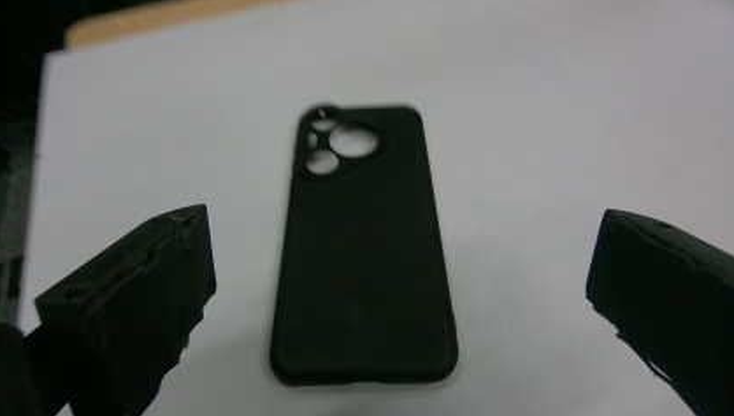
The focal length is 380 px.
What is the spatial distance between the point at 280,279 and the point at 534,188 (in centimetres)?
14.4

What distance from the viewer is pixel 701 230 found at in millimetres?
192

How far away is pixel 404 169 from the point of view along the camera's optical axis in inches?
8.28

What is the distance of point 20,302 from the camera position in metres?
0.18

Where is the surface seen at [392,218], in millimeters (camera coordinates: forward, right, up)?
(189, 13, -5)

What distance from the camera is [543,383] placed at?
0.497 feet

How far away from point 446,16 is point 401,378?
28.8cm

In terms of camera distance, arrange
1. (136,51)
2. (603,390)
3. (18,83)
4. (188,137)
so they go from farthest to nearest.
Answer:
1. (18,83)
2. (136,51)
3. (188,137)
4. (603,390)

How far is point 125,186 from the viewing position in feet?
0.70

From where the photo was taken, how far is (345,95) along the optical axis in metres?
0.26

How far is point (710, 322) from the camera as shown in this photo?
65mm

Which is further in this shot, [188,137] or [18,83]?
[18,83]

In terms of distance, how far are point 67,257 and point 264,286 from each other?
0.341 feet

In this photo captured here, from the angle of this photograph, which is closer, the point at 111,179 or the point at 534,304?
the point at 534,304

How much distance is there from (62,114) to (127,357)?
26.9 centimetres

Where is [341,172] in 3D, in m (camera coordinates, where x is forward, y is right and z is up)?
(0.209, -0.014, 0.019)

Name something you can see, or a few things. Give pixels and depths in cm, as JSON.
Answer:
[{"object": "black phone case", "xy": [362, 251], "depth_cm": 17.8}]

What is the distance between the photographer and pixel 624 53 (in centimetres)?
28.2
